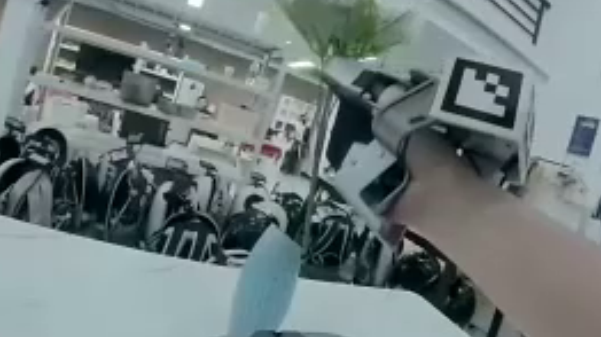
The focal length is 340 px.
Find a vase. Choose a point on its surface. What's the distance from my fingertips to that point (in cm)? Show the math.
Where the fingertips would meet: pixel (297, 326), depth ≈ 11.0 cm
Vase: pixel (269, 280), depth ≈ 31.5 cm
Ahead = object depth - fingertip depth = 31.5 - 11.0 = 20.5 cm
Right of the fingertips ≈ -1.2 cm
Down from the fingertips ≈ 5.3 cm
Total distance = sqrt(ahead^2 + right^2 + down^2) = sqrt(20.5^2 + (-1.2)^2 + 5.3^2) = 21.2 cm
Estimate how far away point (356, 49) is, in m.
0.323
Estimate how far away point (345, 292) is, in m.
0.520
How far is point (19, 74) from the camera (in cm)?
207.9
